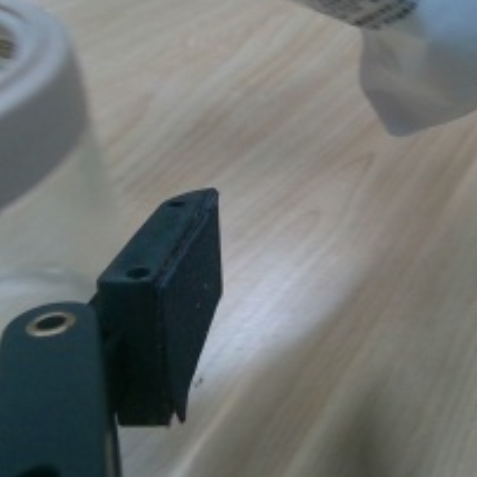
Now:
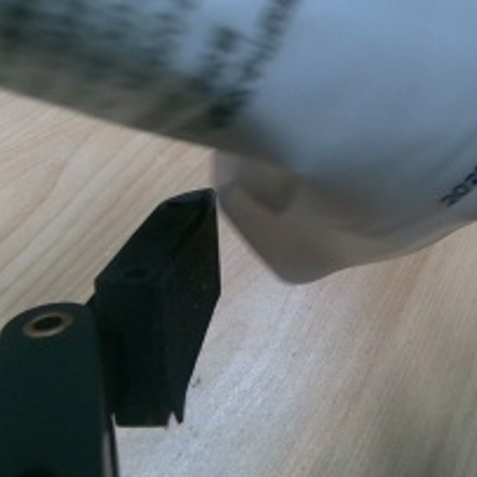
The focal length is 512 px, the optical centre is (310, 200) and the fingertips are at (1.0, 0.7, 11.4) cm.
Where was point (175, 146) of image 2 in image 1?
[248, 84]
